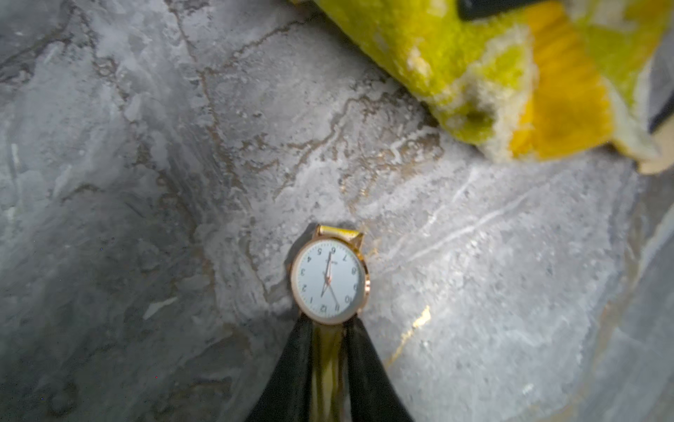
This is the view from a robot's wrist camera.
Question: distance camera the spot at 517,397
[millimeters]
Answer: 89 millimeters.

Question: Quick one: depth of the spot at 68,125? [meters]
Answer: 0.101 meters.

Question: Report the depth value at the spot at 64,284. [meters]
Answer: 0.096 meters.

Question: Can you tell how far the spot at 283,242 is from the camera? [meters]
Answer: 0.096 meters.

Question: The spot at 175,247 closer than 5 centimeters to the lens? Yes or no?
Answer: No.

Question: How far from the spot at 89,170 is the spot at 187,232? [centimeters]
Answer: 5.0 centimeters.

